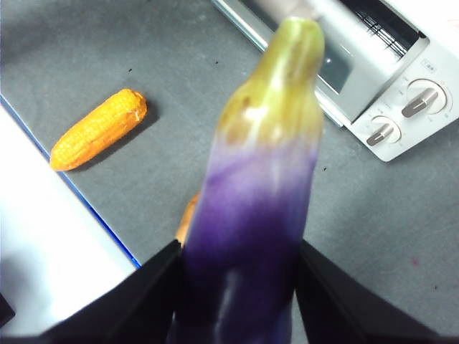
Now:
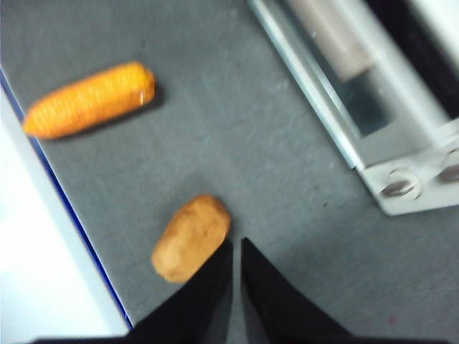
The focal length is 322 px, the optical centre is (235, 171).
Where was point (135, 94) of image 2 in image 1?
[130, 114]
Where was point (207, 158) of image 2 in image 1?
[207, 153]
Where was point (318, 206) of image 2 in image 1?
[318, 171]
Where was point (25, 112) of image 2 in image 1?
[49, 153]
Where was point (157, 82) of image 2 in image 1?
[148, 99]
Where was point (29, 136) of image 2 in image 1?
[56, 171]
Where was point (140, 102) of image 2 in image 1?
[137, 120]
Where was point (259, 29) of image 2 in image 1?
[229, 24]
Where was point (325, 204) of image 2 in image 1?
[325, 168]
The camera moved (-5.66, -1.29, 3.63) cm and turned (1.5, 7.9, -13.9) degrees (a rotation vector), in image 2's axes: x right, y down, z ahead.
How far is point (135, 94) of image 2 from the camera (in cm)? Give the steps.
In image 1: (130, 114)
Lens distortion: small
Corrected for the turn = (130, 114) rotated by (-1.5, -7.9, 13.9) degrees = (96, 90)
Disparity in x = 96 − 135 = -39 px
Pixels from centre = 96 − 235 = -139 px
Depth = (focal length × move right − pixels from centre × move ahead) / disparity = (322 × (-5.66) − (-139) × 3.63) / (-39) = (-1822.52 − (-504.57)) / (-39) = -1317.95 / (-39) = 33.8 cm
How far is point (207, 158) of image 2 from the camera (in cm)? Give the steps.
In image 1: (207, 153)
Lens distortion: small
Corrected for the turn = (207, 153) rotated by (-1.5, -7.9, 13.9) degrees = (166, 149)
Disparity in x = 166 − 207 = -41 px
Pixels from centre = 166 − 235 = -69 px
Depth = (focal length × move right − pixels from centre × move ahead) / disparity = (322 × (-5.66) − (-69) × 3.63) / (-41) = (-1822.52 − (-250.47)) / (-41) = -1572.05 / (-41) = 38.3 cm
